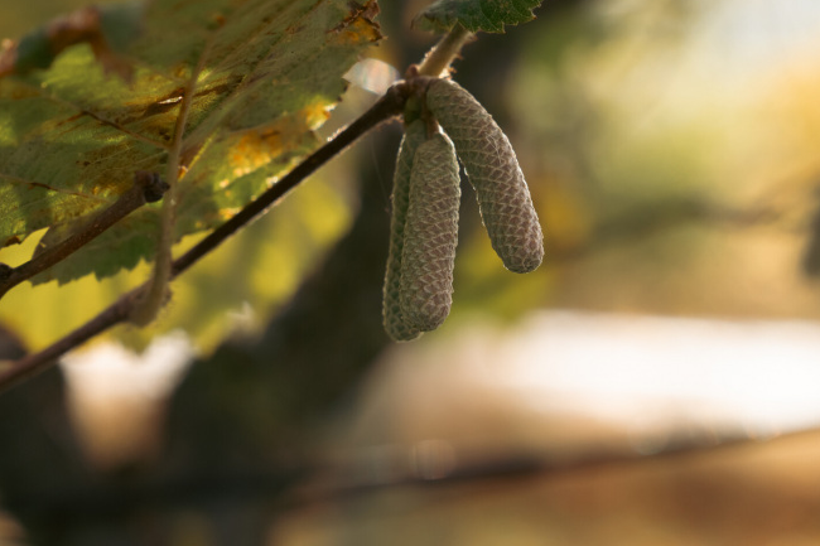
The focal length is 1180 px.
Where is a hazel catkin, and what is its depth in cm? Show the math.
Position in the image: (398, 233)
Edges: (392, 337), (415, 120)
Size in the image = √((415 − 392)² + (337 − 120)²) = 218 px
Physical size ≈ 2.1 cm
Depth = focal length × physical size ÷ size in the image = 1180 × 2.1 ÷ 218 = 11.4 cm
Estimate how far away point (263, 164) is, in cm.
12.4
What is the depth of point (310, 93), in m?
0.118
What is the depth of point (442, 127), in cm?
11.2
